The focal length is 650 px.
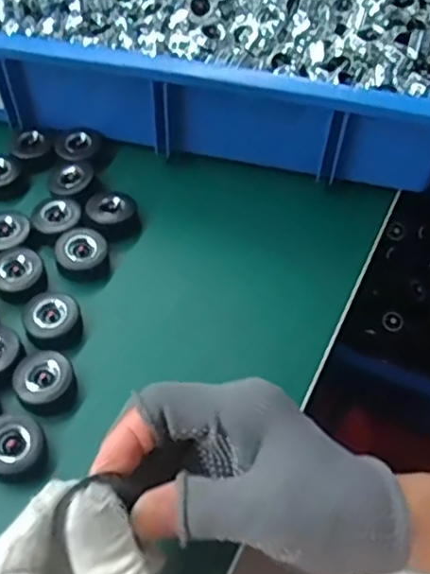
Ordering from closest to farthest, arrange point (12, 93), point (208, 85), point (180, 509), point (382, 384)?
point (180, 509) → point (208, 85) → point (12, 93) → point (382, 384)

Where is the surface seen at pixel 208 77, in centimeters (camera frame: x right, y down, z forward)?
(-0.5, -14.1, 44.3)

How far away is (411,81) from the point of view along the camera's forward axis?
462mm

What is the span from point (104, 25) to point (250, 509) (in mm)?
415

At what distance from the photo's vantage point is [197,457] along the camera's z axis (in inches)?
12.17

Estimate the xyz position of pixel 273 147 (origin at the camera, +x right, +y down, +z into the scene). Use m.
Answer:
(0.043, -0.105, 0.494)

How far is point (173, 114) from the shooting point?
0.49 meters

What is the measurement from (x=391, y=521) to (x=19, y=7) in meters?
0.45

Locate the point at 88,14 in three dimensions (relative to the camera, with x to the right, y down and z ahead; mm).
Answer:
(-105, -223, 535)

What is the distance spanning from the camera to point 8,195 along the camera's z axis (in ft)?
1.64

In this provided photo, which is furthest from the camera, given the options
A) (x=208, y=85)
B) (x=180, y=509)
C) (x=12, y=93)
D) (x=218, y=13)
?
(x=218, y=13)

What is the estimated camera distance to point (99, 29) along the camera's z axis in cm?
53.0

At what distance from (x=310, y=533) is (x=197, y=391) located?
0.254ft

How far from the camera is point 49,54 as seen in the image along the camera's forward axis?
45.3 cm

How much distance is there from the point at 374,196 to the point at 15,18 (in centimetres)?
30.8

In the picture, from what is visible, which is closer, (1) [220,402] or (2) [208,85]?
(1) [220,402]

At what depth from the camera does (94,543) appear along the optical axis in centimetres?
24.4

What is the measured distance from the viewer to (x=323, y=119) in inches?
17.71

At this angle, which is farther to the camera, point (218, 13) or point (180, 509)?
point (218, 13)

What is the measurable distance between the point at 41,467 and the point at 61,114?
0.903ft

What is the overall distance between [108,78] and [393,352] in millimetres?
408

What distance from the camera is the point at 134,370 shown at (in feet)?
1.46
